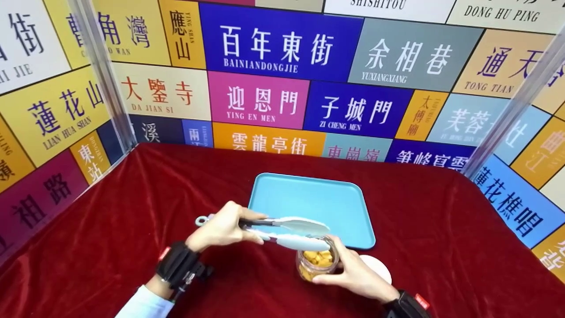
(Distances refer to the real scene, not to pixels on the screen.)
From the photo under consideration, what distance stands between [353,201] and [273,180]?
221mm

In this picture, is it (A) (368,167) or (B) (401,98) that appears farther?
(A) (368,167)

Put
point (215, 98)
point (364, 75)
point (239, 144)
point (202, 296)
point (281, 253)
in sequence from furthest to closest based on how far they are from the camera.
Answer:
point (239, 144), point (215, 98), point (364, 75), point (281, 253), point (202, 296)

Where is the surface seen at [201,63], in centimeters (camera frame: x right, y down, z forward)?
(-21.3, -27.9, 65.6)

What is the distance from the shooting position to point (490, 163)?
0.74 m

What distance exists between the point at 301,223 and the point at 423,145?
584 mm

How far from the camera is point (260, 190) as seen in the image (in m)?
0.62

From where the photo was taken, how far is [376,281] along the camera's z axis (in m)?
0.38

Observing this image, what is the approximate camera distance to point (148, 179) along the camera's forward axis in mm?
638

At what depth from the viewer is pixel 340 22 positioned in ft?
1.88

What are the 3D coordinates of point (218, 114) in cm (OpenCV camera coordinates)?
(-18.9, -15.5, 74.9)

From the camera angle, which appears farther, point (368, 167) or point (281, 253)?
point (368, 167)

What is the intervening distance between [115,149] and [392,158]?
0.94 m

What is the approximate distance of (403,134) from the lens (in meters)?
0.76

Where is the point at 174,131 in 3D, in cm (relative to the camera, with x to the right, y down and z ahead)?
(-34.8, -10.7, 78.7)

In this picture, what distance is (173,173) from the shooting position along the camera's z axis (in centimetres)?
66.0

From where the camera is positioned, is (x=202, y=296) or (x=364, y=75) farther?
(x=364, y=75)

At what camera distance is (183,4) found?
1.868 ft

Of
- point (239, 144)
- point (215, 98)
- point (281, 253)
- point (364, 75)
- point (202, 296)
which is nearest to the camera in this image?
point (202, 296)

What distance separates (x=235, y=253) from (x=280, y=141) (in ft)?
1.37

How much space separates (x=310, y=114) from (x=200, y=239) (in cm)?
51.1

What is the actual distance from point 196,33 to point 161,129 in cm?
33.8

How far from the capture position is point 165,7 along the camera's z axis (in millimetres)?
577
